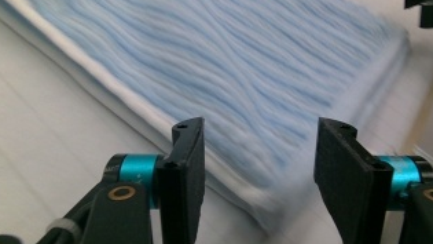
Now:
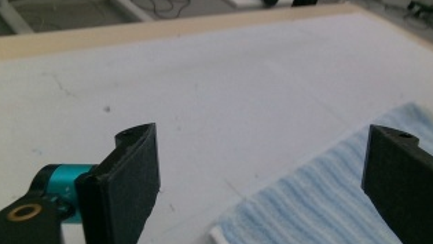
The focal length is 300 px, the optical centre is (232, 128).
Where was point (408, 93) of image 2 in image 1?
out of view
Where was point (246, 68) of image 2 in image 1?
out of view
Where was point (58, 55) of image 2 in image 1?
out of view
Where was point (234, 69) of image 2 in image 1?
out of view
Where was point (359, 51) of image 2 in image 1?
out of view
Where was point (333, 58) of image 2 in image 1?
out of view
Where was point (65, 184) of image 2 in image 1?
on the gripper
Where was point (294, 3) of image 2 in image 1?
out of view
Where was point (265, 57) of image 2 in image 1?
out of view
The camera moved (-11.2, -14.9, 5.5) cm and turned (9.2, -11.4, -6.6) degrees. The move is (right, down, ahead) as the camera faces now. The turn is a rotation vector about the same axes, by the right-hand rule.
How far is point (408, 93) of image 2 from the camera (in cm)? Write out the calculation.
Match in image 1: out of view, so can't triangulate
Depth ≈ 36.3 cm
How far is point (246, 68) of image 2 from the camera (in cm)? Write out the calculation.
Match in image 1: out of view, so can't triangulate
Depth ≈ 32.7 cm
